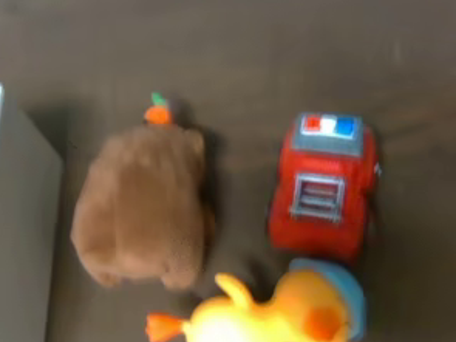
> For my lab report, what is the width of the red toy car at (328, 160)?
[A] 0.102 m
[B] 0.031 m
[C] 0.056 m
[C]
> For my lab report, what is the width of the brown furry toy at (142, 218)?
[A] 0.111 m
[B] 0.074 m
[B]
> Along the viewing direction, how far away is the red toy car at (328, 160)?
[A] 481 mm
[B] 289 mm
[B]
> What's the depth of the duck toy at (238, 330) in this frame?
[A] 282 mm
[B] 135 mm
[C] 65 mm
[A]
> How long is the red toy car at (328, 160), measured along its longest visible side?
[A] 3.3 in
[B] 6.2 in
[A]
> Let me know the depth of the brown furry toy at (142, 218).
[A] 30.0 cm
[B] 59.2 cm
[A]
